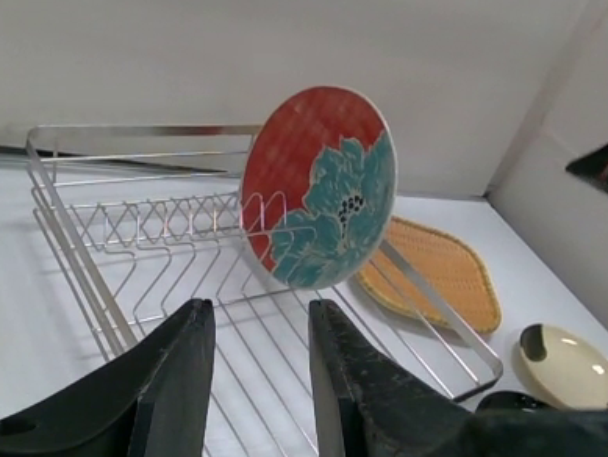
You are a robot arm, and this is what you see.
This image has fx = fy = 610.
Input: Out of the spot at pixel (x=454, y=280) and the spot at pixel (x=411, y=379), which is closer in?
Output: Pretty sure it's the spot at pixel (x=411, y=379).
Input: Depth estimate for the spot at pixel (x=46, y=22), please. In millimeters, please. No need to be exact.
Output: 641 millimetres.
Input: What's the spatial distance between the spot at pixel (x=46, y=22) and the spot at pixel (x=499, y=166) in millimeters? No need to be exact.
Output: 780 millimetres
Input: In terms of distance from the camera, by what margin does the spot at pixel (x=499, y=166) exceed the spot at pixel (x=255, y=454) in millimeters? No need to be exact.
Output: Estimated 594 millimetres.
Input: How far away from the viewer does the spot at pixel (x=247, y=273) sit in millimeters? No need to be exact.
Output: 690 millimetres or so.
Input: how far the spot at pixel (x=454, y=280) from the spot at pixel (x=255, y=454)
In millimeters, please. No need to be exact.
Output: Estimated: 402 millimetres.
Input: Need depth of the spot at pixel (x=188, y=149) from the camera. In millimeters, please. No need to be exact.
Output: About 811 millimetres.
